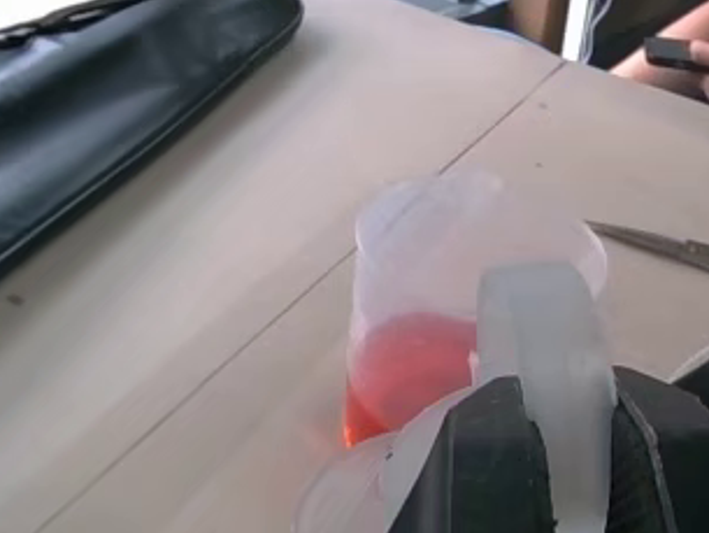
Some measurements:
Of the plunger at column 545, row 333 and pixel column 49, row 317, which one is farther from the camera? pixel column 49, row 317
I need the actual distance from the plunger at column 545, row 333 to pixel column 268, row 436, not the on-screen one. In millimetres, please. 289 mm
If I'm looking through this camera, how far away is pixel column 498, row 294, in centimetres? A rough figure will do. 11 cm
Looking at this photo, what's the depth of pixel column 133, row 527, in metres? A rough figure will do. 0.34 m
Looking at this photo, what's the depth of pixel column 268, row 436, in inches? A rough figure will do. 15 in
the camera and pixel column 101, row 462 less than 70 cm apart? yes
